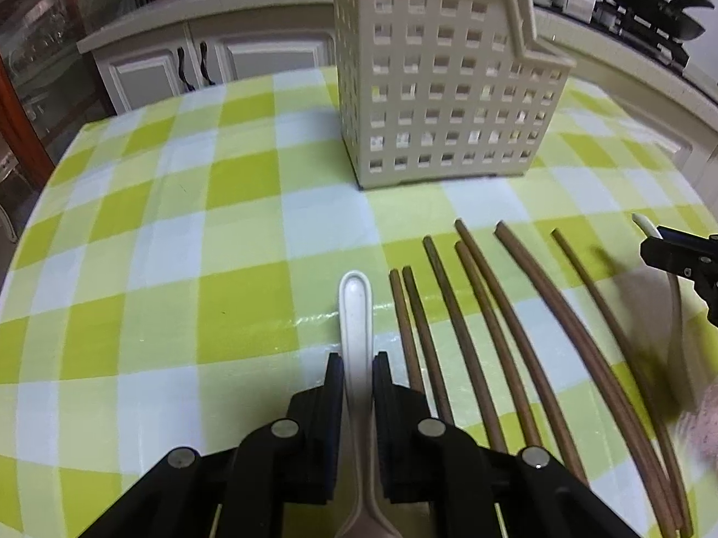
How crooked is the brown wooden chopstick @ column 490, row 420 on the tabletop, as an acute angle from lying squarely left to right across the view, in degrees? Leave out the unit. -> 72
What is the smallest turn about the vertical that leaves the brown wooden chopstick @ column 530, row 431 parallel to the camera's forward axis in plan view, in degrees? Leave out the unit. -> 13
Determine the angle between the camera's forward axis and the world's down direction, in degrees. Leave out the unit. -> 34
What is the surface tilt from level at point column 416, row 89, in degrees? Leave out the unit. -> 89
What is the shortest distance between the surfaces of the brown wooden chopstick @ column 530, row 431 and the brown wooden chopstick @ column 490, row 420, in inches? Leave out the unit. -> 0.4
